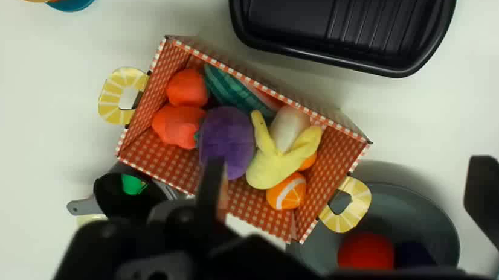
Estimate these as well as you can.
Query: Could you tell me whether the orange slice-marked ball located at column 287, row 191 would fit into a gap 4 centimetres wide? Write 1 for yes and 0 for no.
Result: 0
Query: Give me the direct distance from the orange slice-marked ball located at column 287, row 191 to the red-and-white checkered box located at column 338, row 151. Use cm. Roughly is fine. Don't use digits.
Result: Eight centimetres.
